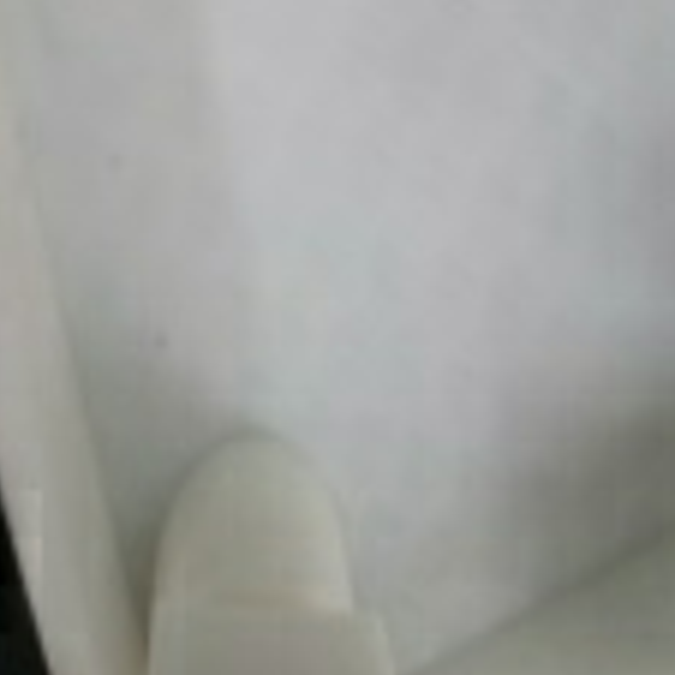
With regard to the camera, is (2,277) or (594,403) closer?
(2,277)

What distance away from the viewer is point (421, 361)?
0.156 metres

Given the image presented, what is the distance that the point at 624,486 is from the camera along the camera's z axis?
166mm

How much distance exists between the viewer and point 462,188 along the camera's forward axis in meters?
0.152

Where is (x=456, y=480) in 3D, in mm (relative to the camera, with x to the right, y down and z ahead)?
(20, 14, 161)

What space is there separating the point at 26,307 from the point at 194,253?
27mm

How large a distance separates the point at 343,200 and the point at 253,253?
0.048ft

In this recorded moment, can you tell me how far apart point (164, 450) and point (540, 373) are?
6.2 centimetres

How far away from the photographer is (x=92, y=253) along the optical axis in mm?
144

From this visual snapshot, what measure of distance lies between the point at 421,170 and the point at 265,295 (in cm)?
2.7

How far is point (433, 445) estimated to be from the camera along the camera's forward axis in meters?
0.159

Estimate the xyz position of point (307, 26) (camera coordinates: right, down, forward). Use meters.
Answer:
(-0.005, -0.026, 0.143)

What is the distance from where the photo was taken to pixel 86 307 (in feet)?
0.475

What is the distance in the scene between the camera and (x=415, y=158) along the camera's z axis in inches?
5.89

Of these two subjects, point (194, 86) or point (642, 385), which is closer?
point (194, 86)

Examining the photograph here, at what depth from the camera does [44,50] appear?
0.137 metres

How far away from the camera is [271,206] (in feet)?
0.483

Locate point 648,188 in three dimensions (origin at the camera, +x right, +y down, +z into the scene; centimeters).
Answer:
(4.9, -1.3, 15.7)

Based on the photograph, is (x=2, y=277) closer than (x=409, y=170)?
Yes

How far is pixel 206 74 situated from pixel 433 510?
5.6 cm

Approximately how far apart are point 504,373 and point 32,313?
76 millimetres
